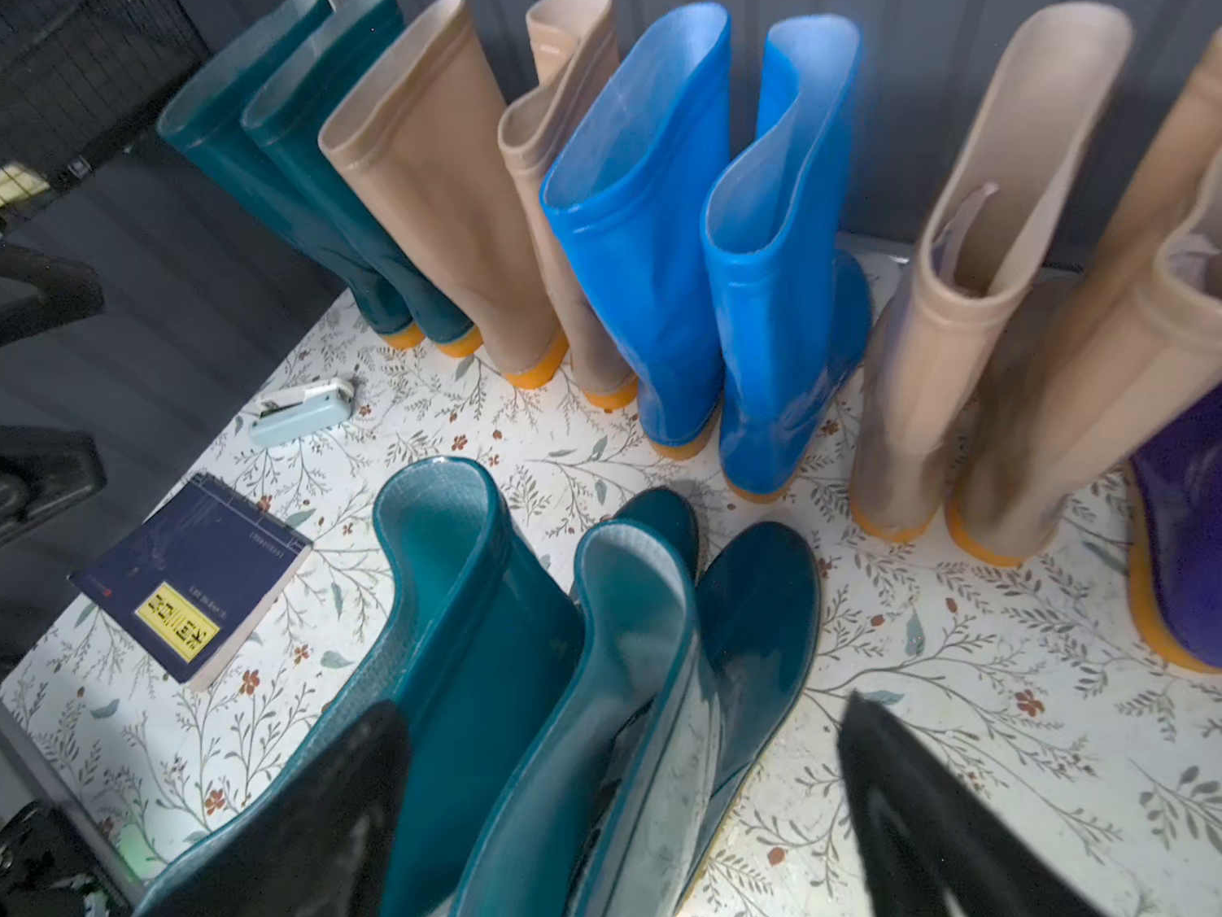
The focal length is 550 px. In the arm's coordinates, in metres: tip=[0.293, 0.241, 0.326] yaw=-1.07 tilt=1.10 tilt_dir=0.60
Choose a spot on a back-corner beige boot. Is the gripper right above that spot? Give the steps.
Back-corner beige boot: pixel (1059, 50)
Spot straight below the gripper: (724, 811)
Error right in the picture ≈ 0.179 m
Error up in the picture ≈ 0.244 m
Picture right, in the arm's axes = (cos(yaw), sin(yaw)) = (cos(-1.07), sin(-1.07)) = (0.480, -0.877)
Picture up, in the arm's axes = (-sin(yaw), cos(yaw)) = (0.877, 0.480)
Move = error right × picture right + error up × picture up = 0.179 × (0.480, -0.877) + 0.244 × (0.877, 0.480) = (0.300, -0.040) m
Goal = tip + move = (0.293, 0.241) + (0.300, -0.040) = (0.593, 0.201) m
Distance to move = √(0.300² + (-0.040)²) = 0.303 m
Lined up (within 0.02 m)? 0.303 ≥ 0.02, so no
